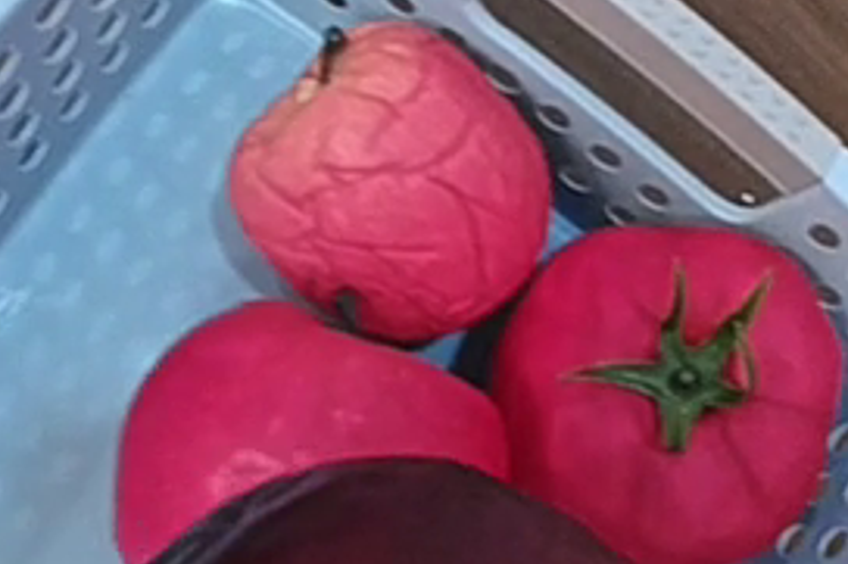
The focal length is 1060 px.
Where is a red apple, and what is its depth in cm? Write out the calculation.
Pixel: (394, 185)
Edges: (290, 92), (516, 289)
Size in the image = √((516 − 290)² + (289 − 92)²) = 300 px
Actual size ≈ 6.1 cm
Distance = focal length × actual size / size in the image = 1060 × 6.1 / 300 = 21.6 cm
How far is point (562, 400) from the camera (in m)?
0.205
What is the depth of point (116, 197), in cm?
24.7
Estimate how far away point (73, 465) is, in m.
0.242
